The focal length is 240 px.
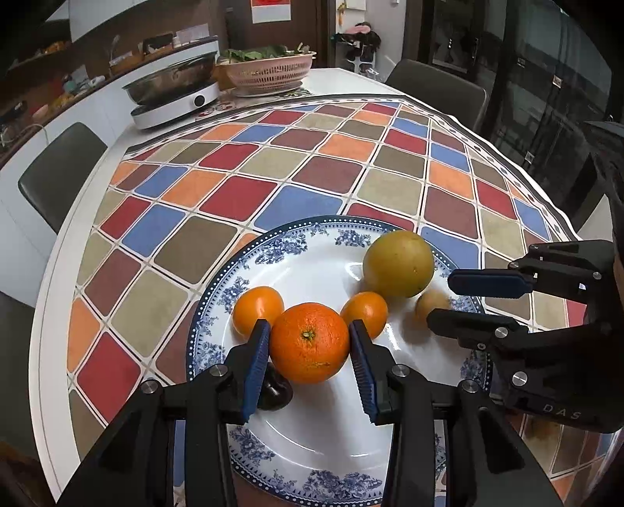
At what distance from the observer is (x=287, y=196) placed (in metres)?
0.242

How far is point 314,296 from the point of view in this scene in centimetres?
17.3

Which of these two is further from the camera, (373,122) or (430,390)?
(373,122)

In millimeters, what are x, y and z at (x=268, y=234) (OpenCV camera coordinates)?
(-34, -25, 194)

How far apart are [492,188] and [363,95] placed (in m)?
0.404

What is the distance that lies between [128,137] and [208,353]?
25.27 inches

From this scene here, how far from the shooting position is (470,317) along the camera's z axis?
3.96 inches

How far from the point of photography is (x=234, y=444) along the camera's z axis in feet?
0.354

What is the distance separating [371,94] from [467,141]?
0.929ft

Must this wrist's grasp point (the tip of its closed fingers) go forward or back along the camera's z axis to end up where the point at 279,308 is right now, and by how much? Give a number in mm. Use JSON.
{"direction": "forward", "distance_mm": 20}

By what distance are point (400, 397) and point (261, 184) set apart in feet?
0.814

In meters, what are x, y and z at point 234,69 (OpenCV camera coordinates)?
(-0.171, -0.448, 0.394)

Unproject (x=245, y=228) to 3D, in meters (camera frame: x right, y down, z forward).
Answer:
(-0.060, -0.034, 0.218)

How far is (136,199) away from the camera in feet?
0.859

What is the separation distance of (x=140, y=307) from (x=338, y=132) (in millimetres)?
351

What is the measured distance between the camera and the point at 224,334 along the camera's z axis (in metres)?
0.152

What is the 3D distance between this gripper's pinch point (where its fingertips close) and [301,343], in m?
0.033

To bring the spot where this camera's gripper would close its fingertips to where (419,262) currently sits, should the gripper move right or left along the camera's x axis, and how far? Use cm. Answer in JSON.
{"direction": "right", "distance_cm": 7.0}

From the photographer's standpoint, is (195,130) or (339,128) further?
(195,130)

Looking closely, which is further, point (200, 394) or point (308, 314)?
point (308, 314)

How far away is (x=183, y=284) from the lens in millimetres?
185

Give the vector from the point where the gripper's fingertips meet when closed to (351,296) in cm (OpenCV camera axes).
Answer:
(3.1, -1.2, 4.2)

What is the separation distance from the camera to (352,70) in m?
1.452

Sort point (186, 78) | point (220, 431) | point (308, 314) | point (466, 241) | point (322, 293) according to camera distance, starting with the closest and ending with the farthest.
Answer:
point (220, 431) → point (308, 314) → point (322, 293) → point (466, 241) → point (186, 78)

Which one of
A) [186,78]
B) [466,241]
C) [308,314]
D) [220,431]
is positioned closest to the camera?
[220,431]

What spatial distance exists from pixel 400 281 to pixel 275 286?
0.292ft

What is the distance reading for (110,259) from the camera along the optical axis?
20.3cm
